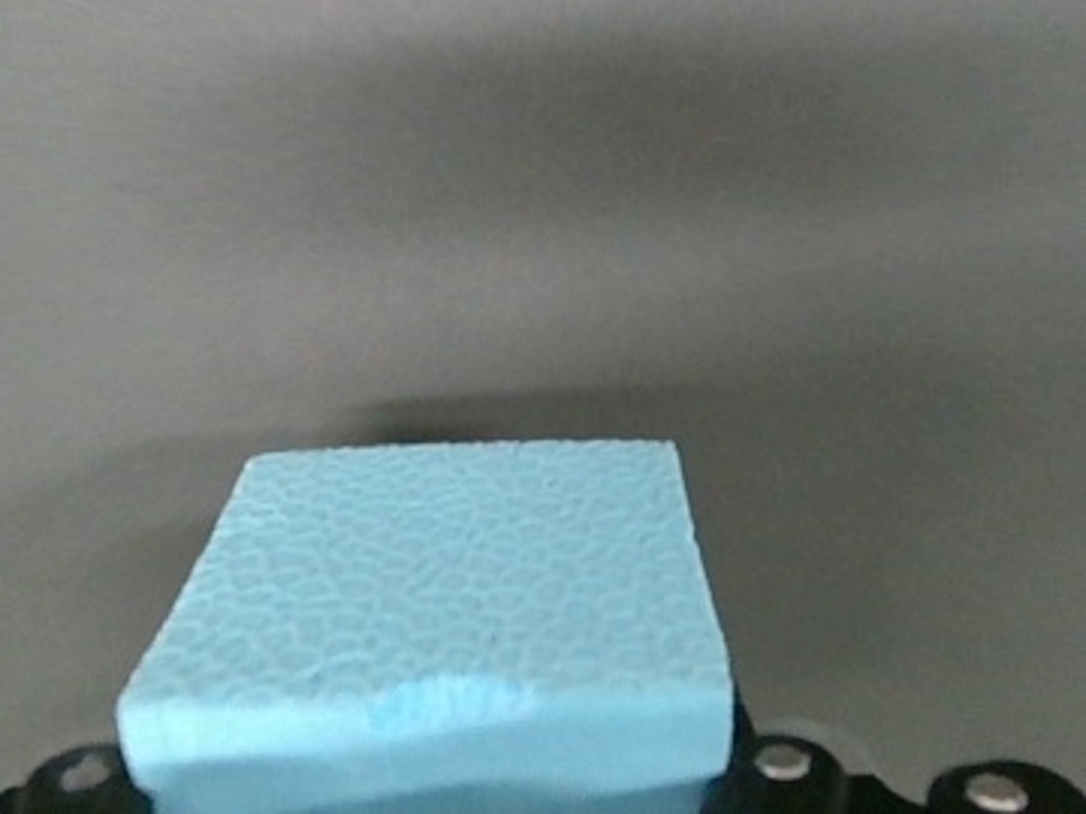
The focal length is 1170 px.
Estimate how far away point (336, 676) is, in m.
0.11
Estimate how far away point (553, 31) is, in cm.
17.8
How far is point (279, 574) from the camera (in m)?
0.13
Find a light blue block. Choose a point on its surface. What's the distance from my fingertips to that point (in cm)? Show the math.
Where the fingertips would meet: pixel (467, 714), depth: about 16.4 cm
Light blue block: pixel (426, 709), depth: about 10.8 cm
Ahead = object depth - fingertip depth = 10.8 - 16.4 = -5.6 cm
Right of the fingertips: about 0.0 cm
Down from the fingertips: about -2.2 cm
Distance = sqrt(ahead^2 + right^2 + down^2) = sqrt((-5.6)^2 + 0.0^2 + (-2.2)^2) = 6.0 cm
